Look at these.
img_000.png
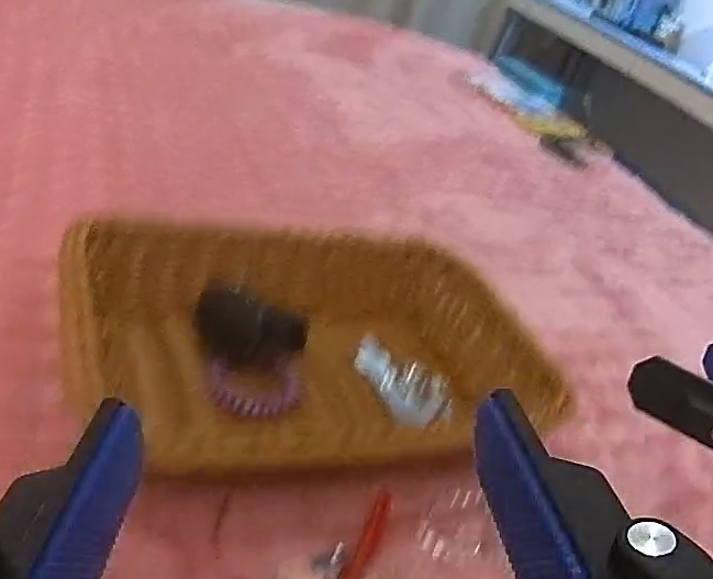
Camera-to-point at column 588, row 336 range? That's 0.593 m.
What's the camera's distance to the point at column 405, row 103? 1.025 m or so.
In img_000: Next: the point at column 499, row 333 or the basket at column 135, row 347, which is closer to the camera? The basket at column 135, row 347 is closer.
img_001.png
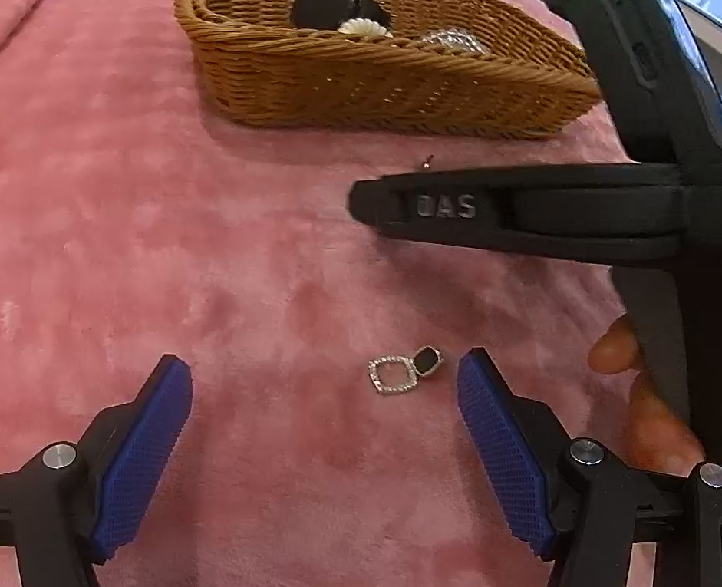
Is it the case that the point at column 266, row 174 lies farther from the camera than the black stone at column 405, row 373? yes
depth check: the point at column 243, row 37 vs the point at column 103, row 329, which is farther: The point at column 243, row 37, it's more distant.
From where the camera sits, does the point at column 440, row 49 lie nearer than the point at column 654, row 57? no
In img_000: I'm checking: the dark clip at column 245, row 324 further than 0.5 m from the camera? no
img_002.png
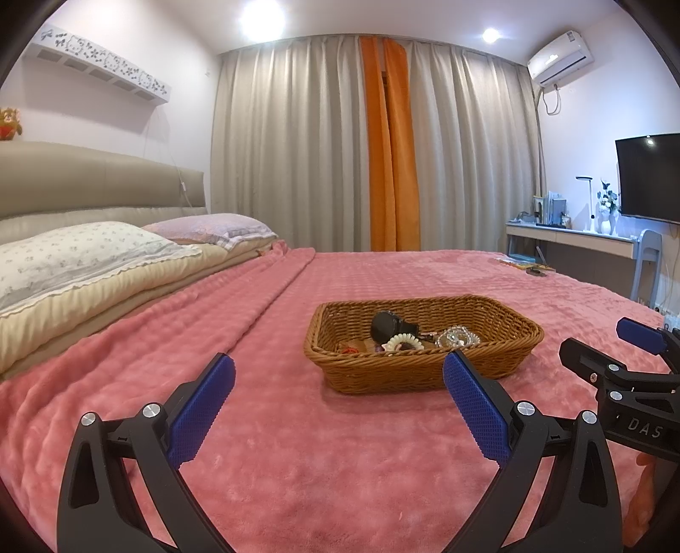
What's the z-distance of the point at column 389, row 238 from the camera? Somewhere near 2.053 m.
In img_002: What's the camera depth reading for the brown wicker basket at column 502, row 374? Roughly 0.261 m.
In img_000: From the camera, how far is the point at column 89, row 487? Its depth is about 0.093 m.
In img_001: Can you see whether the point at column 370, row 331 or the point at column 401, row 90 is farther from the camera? The point at column 401, row 90 is the more distant one.
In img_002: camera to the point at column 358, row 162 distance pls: That's 1.940 m.
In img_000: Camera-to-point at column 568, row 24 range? Approximately 2.003 m.
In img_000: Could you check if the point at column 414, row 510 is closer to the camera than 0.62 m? yes
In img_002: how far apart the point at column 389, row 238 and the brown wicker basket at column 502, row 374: Straight line: 1.861 m.
